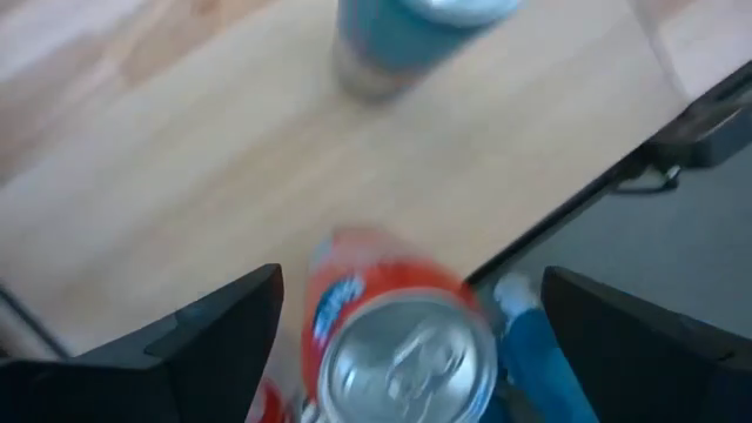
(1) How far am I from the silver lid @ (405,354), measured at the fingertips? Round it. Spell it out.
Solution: two centimetres
